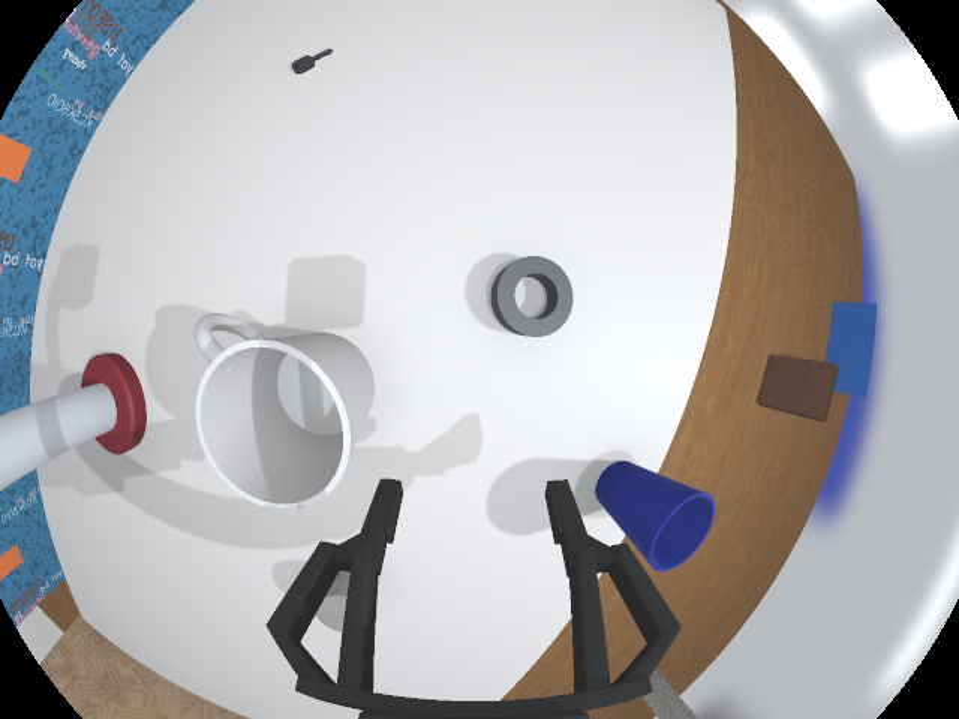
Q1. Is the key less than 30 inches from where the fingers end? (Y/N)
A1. Y

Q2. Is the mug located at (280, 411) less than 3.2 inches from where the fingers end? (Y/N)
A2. N

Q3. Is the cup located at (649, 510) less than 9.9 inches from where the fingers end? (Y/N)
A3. Y

